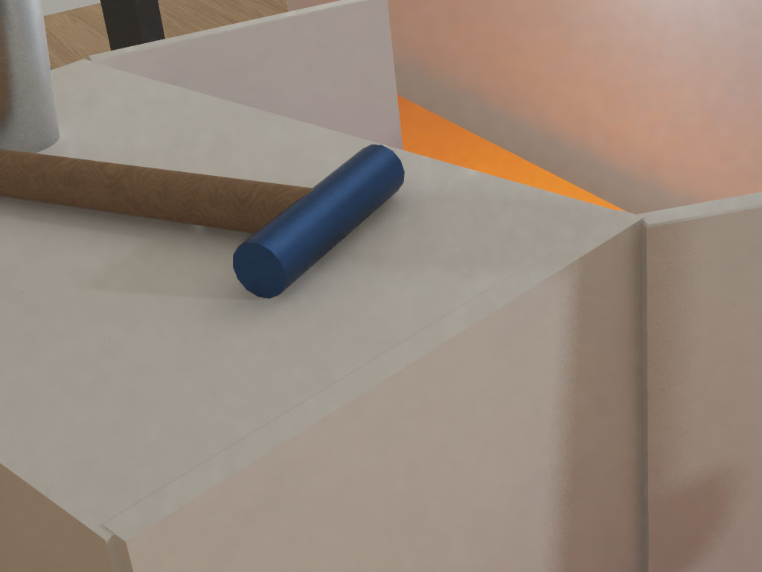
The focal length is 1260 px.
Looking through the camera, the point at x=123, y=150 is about 717 mm away.
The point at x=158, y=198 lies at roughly 607 mm from the camera.
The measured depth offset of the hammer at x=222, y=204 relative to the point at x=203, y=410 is 119 mm.
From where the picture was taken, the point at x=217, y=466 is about 436 mm away.
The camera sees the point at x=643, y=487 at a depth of 641 mm.
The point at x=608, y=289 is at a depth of 567 mm.
